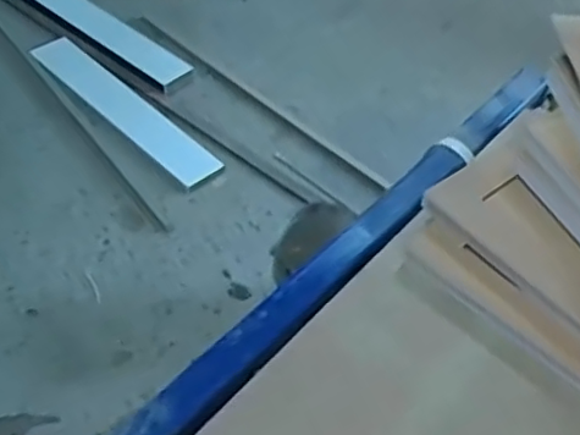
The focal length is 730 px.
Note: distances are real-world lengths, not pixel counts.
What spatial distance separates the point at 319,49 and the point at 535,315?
5.047 ft

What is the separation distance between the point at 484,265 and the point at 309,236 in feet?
2.01

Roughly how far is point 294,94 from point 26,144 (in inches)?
26.64

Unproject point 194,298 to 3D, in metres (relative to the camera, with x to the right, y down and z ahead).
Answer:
(-0.185, 0.158, 1.418)

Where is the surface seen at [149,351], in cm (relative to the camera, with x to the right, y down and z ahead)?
(-25.7, 24.5, 133.7)

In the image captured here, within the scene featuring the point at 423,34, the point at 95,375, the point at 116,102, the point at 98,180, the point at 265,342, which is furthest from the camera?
the point at 423,34

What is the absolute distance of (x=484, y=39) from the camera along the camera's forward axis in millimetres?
2143

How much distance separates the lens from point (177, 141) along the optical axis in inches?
66.78

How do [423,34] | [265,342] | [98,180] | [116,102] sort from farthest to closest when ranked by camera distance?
[423,34]
[116,102]
[98,180]
[265,342]

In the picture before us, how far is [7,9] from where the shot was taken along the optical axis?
6.491ft

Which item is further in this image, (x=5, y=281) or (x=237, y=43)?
(x=237, y=43)

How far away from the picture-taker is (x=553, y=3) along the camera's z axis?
7.630 feet

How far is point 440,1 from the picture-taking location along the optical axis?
2.28 metres

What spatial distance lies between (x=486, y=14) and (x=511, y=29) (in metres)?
0.10

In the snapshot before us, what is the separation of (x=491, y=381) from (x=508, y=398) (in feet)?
0.06

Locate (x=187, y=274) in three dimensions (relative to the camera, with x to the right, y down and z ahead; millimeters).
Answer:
(-204, 113, 1449)

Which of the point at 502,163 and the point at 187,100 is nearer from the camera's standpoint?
the point at 502,163

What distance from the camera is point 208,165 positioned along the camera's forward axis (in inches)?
64.61

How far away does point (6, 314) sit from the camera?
1350 mm

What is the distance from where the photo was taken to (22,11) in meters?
1.98

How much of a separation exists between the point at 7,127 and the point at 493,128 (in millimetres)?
1206

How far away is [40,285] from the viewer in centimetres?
140.0

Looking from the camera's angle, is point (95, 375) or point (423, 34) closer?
point (95, 375)
